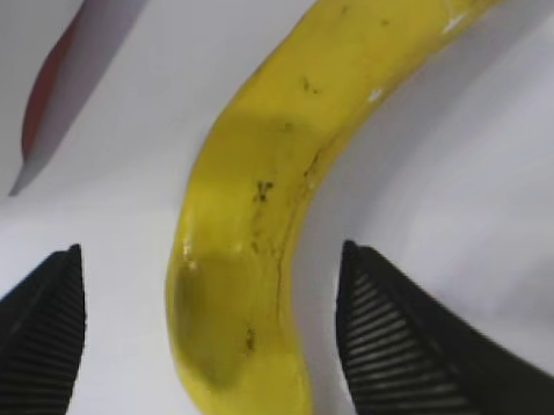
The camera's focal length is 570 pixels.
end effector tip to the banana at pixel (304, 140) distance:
4.7 cm
